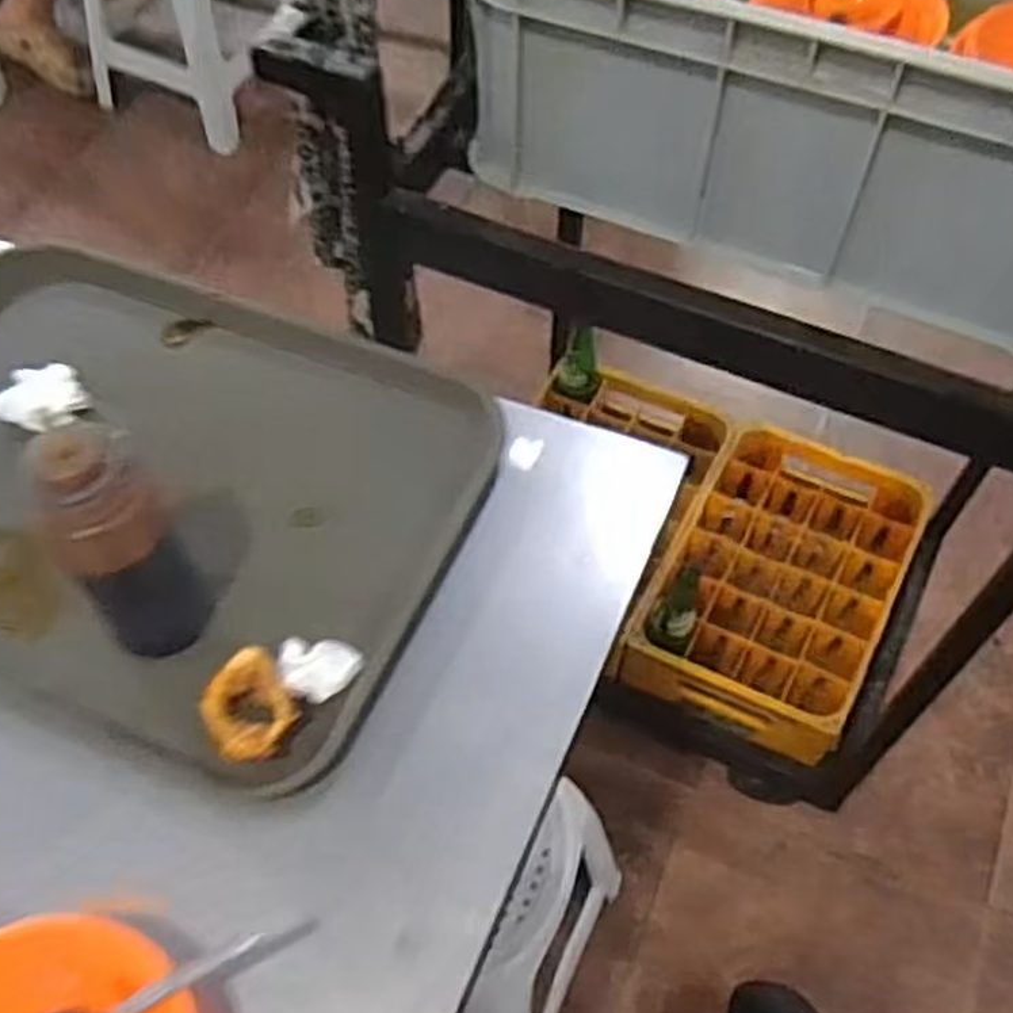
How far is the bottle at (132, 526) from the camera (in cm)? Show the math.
Edge pixels: (54, 428), (179, 654)
Physical size ≈ 14.9 cm
Size in the image = √((179 - 54)² + (654 - 428)²) = 258 px
Focal length ≈ 1020 px
Distance from the camera = focal length × physical size / size in the image = 1020 × 14.9 / 258 = 58.9 cm
